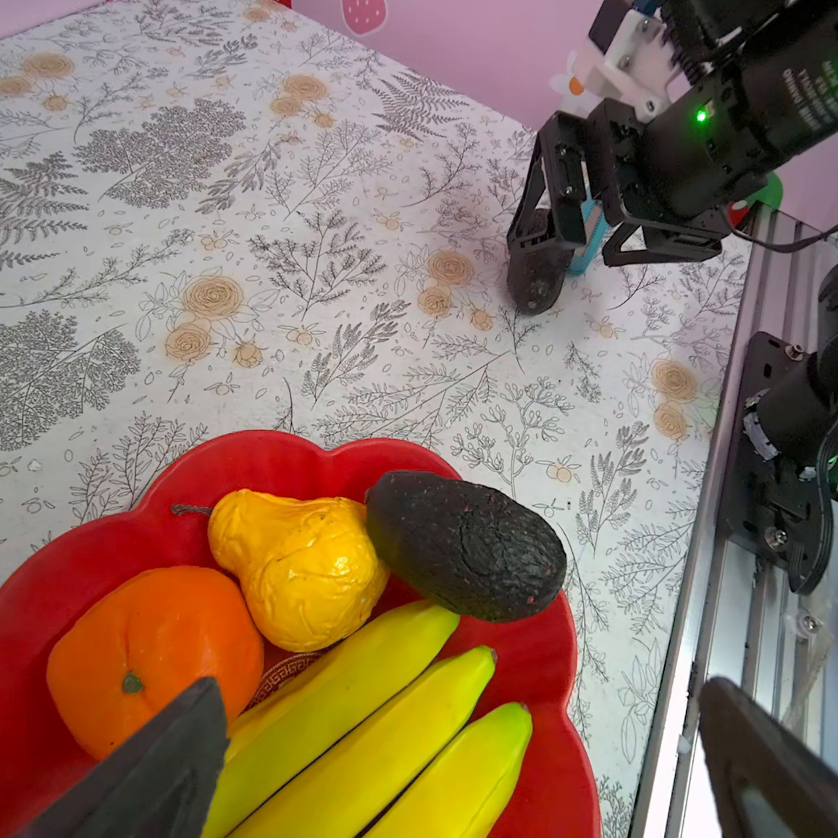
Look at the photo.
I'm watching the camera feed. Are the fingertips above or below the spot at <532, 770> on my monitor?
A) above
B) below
A
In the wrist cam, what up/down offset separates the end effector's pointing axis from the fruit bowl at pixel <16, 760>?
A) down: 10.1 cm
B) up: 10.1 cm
A
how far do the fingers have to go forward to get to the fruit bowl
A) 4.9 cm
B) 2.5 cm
A
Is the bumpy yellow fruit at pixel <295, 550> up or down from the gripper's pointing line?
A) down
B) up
A
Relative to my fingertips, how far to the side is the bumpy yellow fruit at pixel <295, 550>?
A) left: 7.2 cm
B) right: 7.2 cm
A
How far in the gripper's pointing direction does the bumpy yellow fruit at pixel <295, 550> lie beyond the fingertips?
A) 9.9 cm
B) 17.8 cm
A
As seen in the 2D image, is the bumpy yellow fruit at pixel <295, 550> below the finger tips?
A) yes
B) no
B
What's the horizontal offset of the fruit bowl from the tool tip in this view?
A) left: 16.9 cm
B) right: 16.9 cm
A
